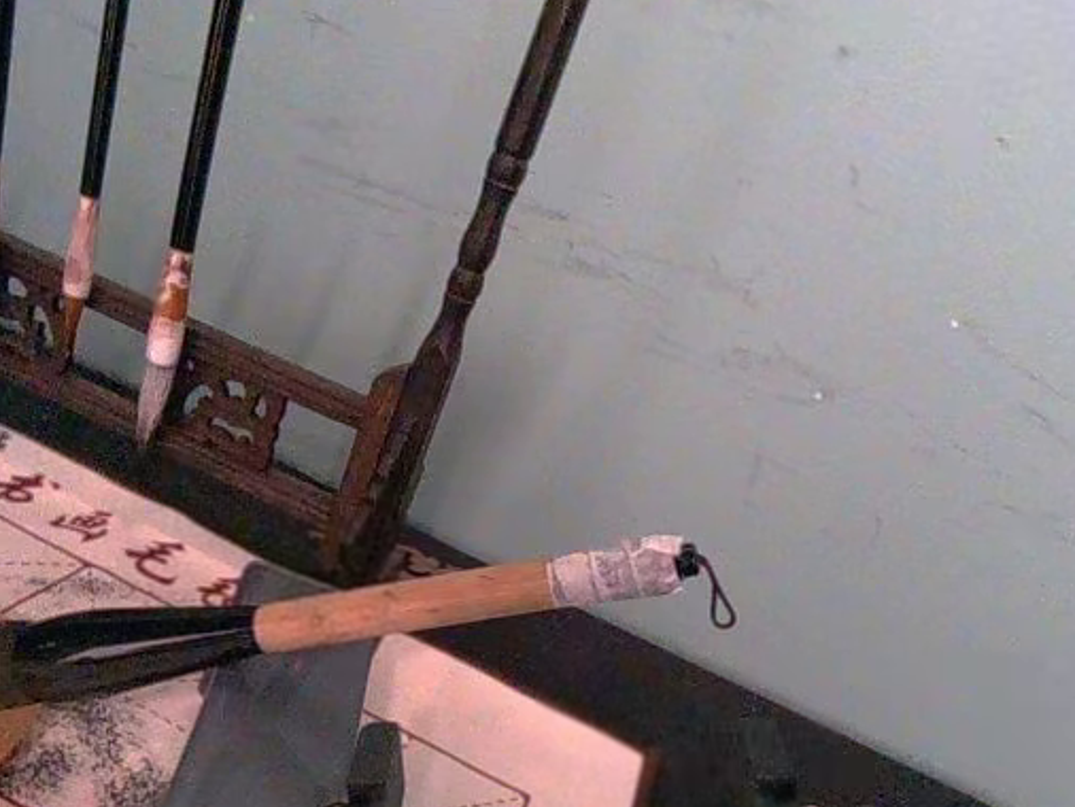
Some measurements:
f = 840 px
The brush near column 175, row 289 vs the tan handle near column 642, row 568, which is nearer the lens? the tan handle
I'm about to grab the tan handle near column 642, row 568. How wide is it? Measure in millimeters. about 13 mm
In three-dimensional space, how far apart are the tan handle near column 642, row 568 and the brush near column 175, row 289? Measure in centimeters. about 20.7 cm
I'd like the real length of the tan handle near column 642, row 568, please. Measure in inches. about 4.4 in
